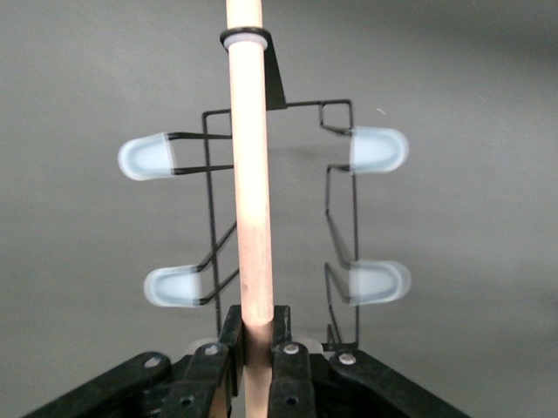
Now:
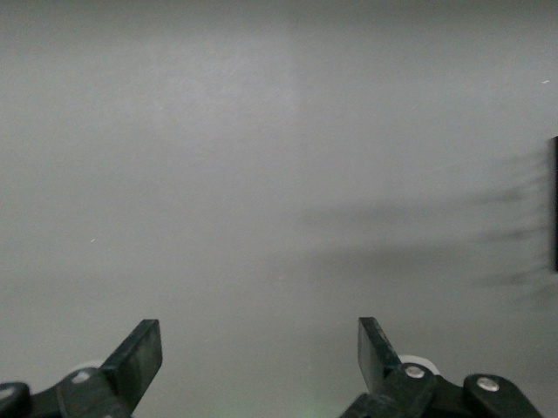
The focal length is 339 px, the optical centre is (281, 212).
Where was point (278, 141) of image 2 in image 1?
[62, 104]
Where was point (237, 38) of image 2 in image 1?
out of view
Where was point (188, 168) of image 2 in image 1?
out of view
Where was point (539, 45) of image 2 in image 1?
[375, 67]
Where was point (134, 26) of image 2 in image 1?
out of view
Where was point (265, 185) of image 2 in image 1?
[38, 153]
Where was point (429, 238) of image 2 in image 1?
[227, 260]
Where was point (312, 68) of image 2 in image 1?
[114, 26]
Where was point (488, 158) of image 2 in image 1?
[307, 181]
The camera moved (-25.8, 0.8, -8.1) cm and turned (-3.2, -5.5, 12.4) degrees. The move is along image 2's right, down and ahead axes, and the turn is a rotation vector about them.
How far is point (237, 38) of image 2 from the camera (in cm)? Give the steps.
Same point in image 1: out of view, so can't triangulate
Depth by eye ≈ 49.5 cm
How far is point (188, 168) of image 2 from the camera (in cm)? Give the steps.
Same point in image 1: out of view, so can't triangulate
Depth by eye ≈ 53.9 cm
